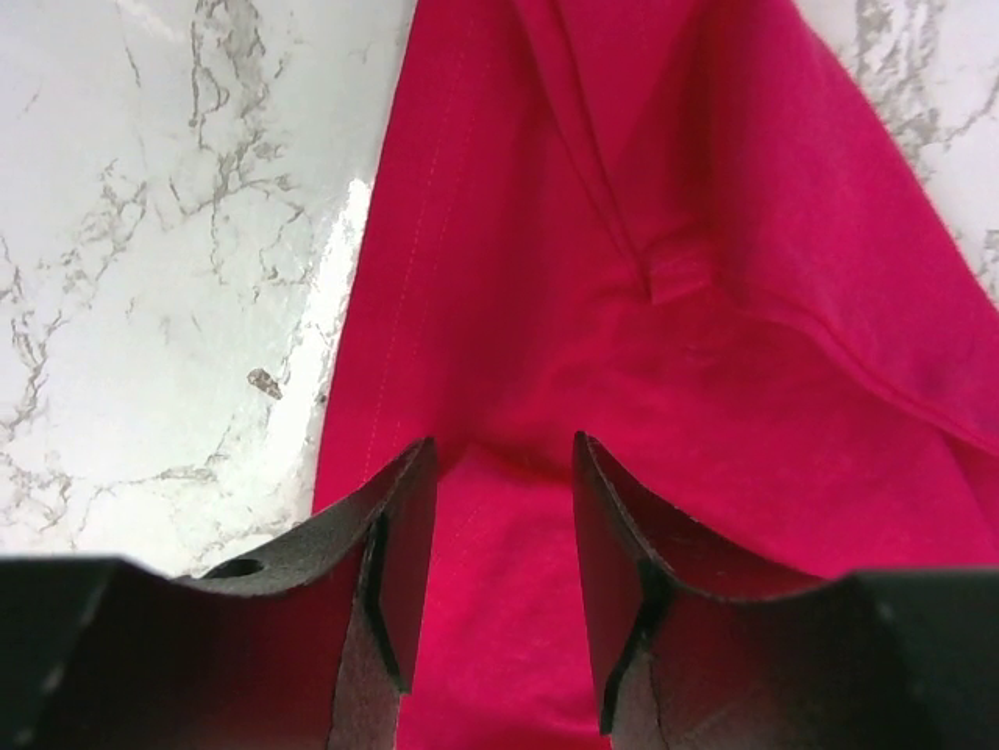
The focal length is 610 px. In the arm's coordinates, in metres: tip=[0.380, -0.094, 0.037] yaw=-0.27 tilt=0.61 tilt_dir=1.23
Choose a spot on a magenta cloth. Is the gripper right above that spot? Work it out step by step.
Magenta cloth: at (653, 235)
Where the gripper would land: (498, 424)
Gap right in the picture ≈ 0.040 m
Gap up in the picture ≈ 0.051 m
Picture right, in the arm's axes = (cos(yaw), sin(yaw)) = (cos(-0.27), sin(-0.27)) = (0.964, -0.267)
Picture up, in the arm's axes = (-sin(yaw), cos(yaw)) = (0.267, 0.964)
Move = gap right × picture right + gap up × picture up = 0.040 × (0.964, -0.267) + 0.051 × (0.267, 0.964) = (0.052, 0.038) m
Goal = tip + move = (0.380, -0.094) + (0.052, 0.038) = (0.432, -0.056) m
Distance to move = √(0.052² + 0.038²) = 0.064 m
Lined up (within 0.02 m)? 0.064 ≥ 0.02, so no
